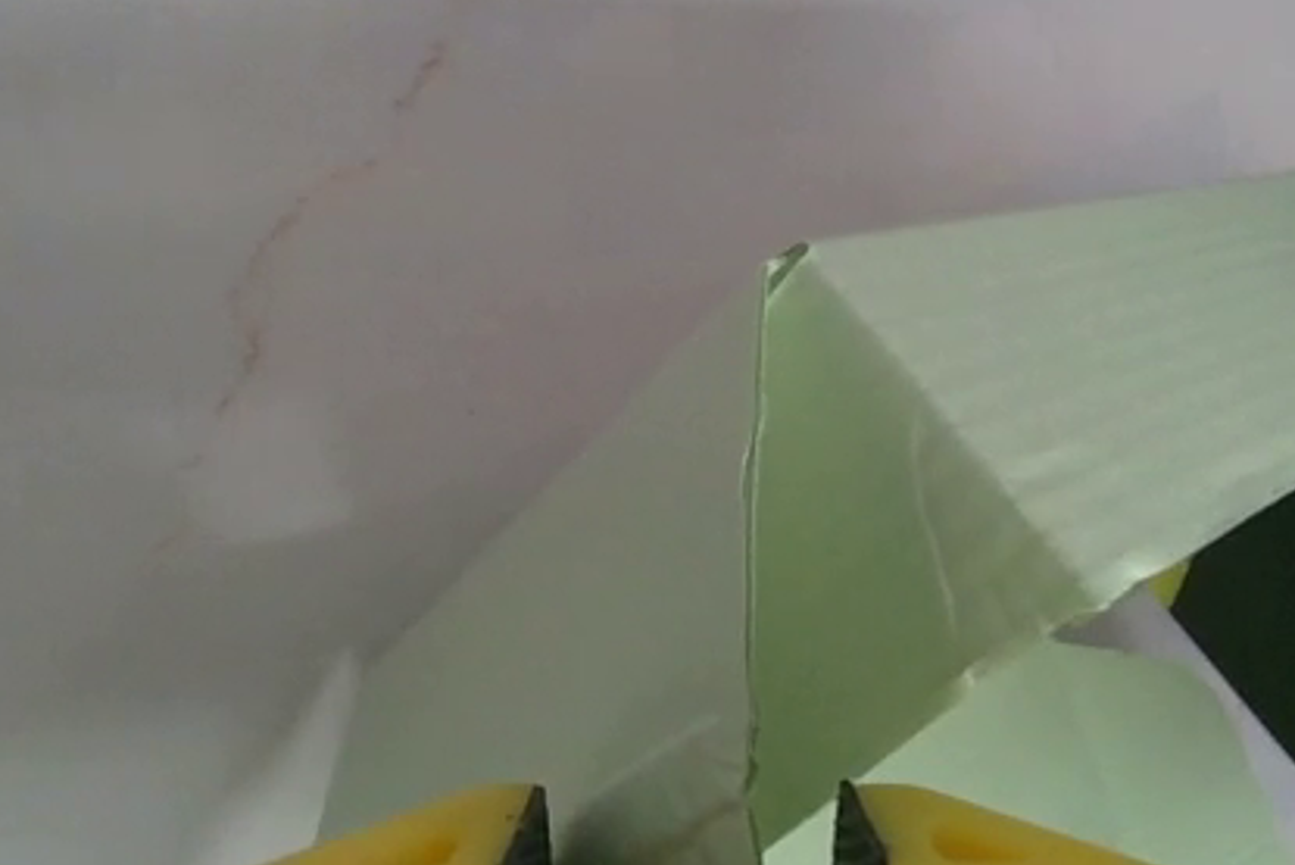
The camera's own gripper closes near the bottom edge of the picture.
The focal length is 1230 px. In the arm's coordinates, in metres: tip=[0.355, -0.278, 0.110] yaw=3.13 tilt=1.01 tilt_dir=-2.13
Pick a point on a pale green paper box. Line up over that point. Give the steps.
Pale green paper box: pixel (934, 438)
Spot straight below the gripper: (696, 845)
Error right in the picture ~ 0.011 m
Error up in the picture ~ 0.030 m
Picture right, in the arm's axes = (cos(yaw), sin(yaw)) = (cos(3.13), sin(3.13)) = (-1.000, 0.012)
Picture up, in the arm's axes = (-sin(yaw), cos(yaw)) = (-0.012, -1.000)
Move = error right * picture right + error up * picture up = 0.011 * (-1.000, 0.012) + 0.030 * (-0.012, -1.000) = (-0.011, -0.030) m
Goal = tip + move = (0.355, -0.278) + (-0.011, -0.030) = (0.344, -0.308) m
Length of the move = sqrt((-0.011)**2 + (-0.030)**2) = 0.032 m
Lined up before the move (within 0.02 m)? 0.032 >= 0.02, so no
